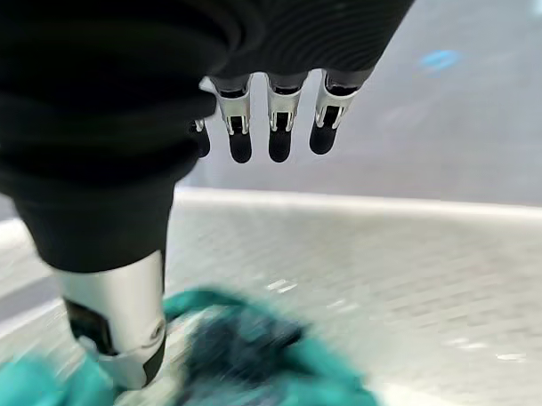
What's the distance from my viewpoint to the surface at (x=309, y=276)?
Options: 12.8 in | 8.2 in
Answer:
8.2 in
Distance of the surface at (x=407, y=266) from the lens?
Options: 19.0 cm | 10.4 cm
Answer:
19.0 cm
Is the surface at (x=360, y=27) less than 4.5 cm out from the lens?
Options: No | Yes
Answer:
No
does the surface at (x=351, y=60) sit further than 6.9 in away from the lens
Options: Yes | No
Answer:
No
